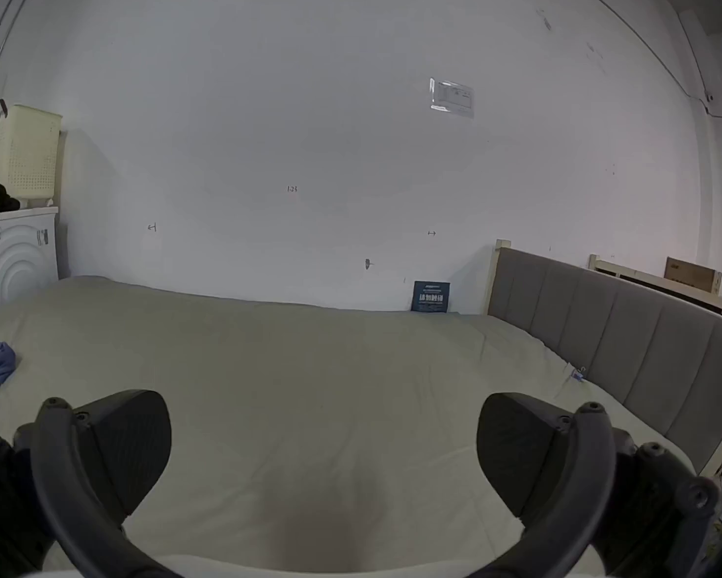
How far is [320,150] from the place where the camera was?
3.332ft

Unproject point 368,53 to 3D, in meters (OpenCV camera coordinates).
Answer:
(0.066, -1.005, 0.914)

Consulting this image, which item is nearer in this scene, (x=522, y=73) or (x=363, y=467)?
(x=363, y=467)

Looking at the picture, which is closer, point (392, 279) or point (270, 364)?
point (270, 364)

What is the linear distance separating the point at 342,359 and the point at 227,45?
1357 millimetres

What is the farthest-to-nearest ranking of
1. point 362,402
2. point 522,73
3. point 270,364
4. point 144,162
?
1. point 522,73
2. point 144,162
3. point 270,364
4. point 362,402

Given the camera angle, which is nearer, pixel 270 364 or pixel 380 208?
pixel 270 364

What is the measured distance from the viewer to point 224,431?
40.5 cm

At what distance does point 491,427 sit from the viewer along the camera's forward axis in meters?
0.09

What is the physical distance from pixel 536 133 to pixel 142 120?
193.9cm

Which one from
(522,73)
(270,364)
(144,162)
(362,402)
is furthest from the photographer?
(522,73)

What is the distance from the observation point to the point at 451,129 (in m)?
1.06

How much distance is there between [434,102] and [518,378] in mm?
1110

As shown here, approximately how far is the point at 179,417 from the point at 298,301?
793 mm

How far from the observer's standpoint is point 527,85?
103.5 centimetres

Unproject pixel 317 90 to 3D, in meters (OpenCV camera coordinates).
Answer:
(-0.161, -0.812, 0.938)

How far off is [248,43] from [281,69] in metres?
0.23

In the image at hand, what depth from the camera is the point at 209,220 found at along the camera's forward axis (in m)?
1.02

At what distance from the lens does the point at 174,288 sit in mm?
1071

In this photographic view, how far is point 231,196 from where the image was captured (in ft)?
3.32

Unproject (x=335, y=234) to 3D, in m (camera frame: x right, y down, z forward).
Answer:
(-0.101, -0.220, 1.120)

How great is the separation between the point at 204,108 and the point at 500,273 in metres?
1.48

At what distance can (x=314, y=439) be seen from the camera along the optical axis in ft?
1.45
